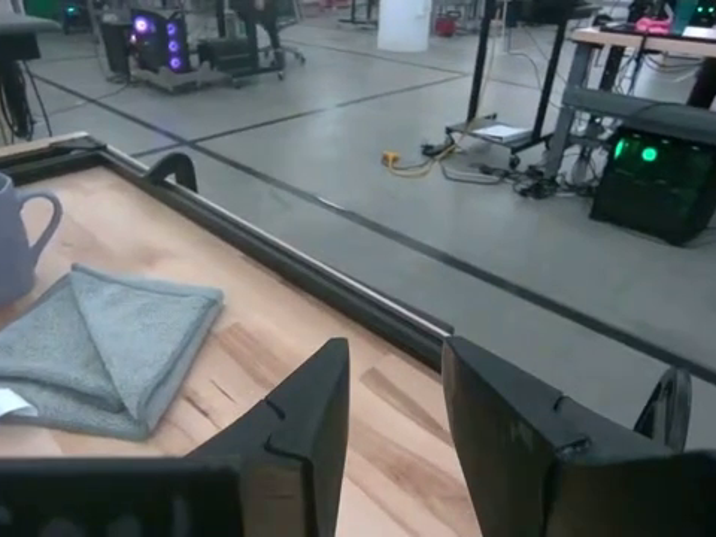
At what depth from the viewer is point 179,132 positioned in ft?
11.287

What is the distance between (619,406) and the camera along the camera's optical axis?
1.445m

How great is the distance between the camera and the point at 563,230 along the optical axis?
2.395 metres

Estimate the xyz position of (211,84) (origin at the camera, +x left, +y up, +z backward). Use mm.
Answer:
(1402, 1753, -4582)

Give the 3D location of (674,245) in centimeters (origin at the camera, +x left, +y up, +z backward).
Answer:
(-149.2, 10.9, -229.4)

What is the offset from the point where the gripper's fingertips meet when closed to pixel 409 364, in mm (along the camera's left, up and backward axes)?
(-31, -56, -270)

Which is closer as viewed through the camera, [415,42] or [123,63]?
[123,63]

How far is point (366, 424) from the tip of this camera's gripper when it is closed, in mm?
237

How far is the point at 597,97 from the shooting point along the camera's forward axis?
244.4 cm

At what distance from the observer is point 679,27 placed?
2.435 m

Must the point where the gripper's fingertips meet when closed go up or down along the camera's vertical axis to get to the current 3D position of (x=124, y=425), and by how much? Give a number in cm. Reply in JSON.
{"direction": "down", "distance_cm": 8.3}

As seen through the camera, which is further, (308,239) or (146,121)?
(146,121)

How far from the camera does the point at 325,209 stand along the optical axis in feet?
8.195

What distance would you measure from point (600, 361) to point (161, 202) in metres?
1.502

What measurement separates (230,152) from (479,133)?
5.322 feet

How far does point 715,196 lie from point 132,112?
391.0 cm

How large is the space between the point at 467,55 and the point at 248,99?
9.156 feet

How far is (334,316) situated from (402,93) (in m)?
4.404

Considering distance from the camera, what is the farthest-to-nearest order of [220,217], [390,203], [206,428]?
[390,203] → [220,217] → [206,428]

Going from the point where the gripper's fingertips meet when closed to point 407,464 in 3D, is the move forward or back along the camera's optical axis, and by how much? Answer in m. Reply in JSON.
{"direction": "forward", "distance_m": 0.196}

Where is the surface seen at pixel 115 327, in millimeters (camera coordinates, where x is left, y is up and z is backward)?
(189, -46, -373)

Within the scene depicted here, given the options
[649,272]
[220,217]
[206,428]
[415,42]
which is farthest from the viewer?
[415,42]

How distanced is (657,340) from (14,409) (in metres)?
1.894

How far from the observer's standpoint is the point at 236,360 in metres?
0.377

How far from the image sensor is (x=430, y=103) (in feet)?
13.792

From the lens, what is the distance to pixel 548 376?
1543mm

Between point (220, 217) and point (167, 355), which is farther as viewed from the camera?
point (220, 217)
